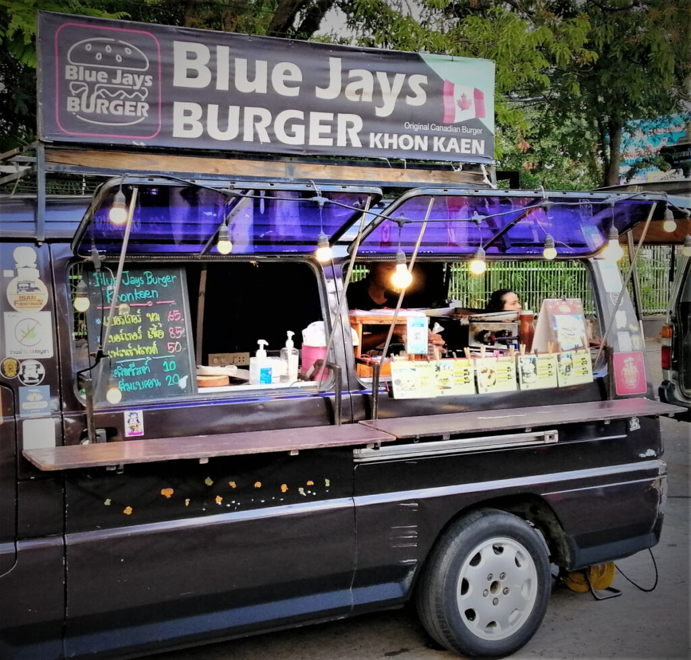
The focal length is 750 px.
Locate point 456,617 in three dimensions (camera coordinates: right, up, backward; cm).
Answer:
(57, -148, -386)

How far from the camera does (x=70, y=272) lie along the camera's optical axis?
330 centimetres

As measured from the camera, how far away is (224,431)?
3479 millimetres

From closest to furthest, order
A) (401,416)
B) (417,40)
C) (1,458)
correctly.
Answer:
(1,458) < (401,416) < (417,40)

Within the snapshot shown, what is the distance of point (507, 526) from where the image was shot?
13.1 ft

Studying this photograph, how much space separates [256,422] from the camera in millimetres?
3564

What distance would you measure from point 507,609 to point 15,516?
98.6 inches

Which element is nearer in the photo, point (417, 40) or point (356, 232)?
point (356, 232)

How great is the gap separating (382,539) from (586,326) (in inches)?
79.3

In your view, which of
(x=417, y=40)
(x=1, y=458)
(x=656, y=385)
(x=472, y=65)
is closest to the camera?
(x=1, y=458)

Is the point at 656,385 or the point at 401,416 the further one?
the point at 656,385

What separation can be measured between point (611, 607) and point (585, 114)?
11813mm

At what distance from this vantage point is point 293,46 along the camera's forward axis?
4.21 meters

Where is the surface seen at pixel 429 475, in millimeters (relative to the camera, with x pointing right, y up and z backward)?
(423, -733, -3770)

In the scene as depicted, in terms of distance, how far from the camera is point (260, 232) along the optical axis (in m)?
3.80

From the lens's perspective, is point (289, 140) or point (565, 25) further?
point (565, 25)

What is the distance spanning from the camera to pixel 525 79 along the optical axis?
1130 centimetres

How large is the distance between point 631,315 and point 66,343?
10.6ft

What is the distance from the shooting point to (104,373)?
336 cm

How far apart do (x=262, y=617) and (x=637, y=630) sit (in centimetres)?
233

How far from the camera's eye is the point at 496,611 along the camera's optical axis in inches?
156

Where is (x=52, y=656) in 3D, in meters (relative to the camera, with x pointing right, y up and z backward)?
(-1.19, -1.33, -3.06)

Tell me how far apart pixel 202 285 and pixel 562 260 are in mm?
2323
